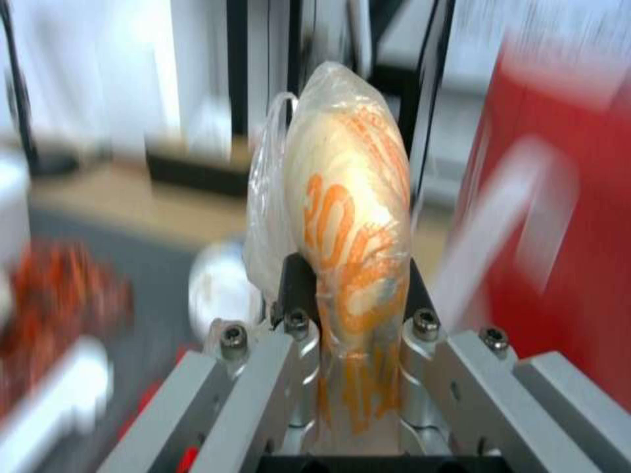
**Question:** Please estimate how far the spot at pixel column 137, row 82 lies from the spot at pixel column 116, row 400. (in cm) Round it. Format: JSON
**Answer:** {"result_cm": 58}

**Question:** Is the gap between the camera and the spot at pixel column 123, row 188 smaller than 200 centimeters? Format: JSON
**Answer:** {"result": true}

**Question:** Which is farther out, the spot at pixel column 225, row 208 or the spot at pixel column 116, row 400? Format: JSON
**Answer:** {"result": "spot at pixel column 225, row 208"}

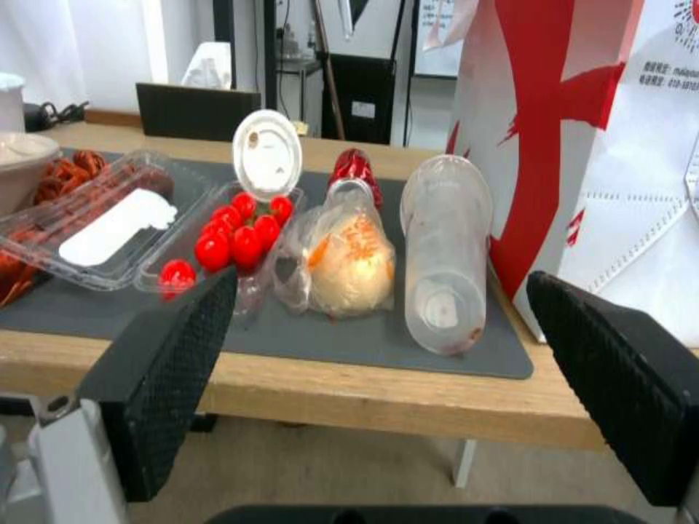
**Question:** Please estimate how far the spot at pixel column 591, row 150 lies from the spot at pixel column 393, row 387. (in cm) Round it. Format: JSON
**Answer:** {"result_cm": 18}

**Question:** Is the gap between the camera and the spot at pixel column 673, row 302 smaller than 43 centimeters? Format: JSON
**Answer:** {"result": true}

**Question:** Which is farther out, the spot at pixel column 264, row 208 or the spot at pixel column 448, row 244? Format: JSON
**Answer:** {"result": "spot at pixel column 264, row 208"}

